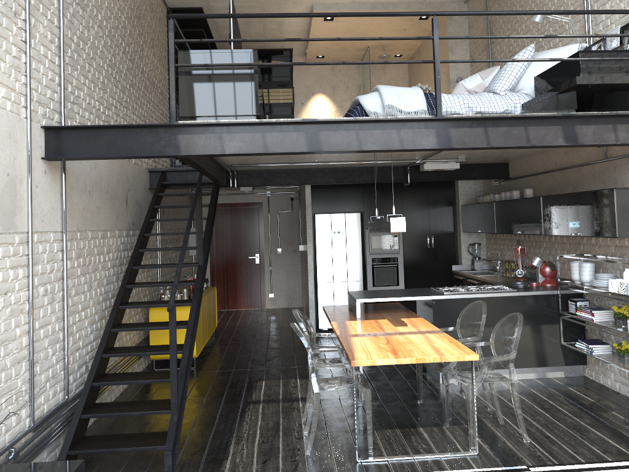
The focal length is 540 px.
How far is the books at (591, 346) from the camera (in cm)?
531.0
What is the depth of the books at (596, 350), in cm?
530.8
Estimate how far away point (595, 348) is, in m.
5.298
